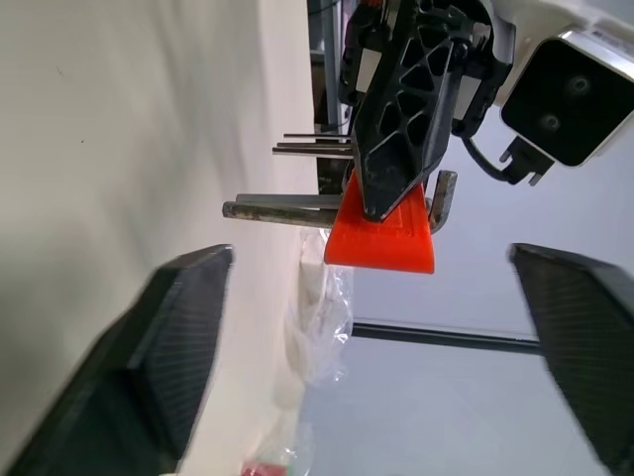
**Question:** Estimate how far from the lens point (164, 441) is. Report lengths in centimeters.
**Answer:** About 6.7 centimeters

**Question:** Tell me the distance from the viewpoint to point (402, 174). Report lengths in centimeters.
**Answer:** About 11.1 centimeters

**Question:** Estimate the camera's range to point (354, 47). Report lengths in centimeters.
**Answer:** About 16.3 centimeters

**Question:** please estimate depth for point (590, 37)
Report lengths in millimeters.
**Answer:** About 144 millimeters

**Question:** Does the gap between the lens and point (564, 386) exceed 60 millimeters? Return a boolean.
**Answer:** True

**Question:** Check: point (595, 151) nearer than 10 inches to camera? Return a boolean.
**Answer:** True

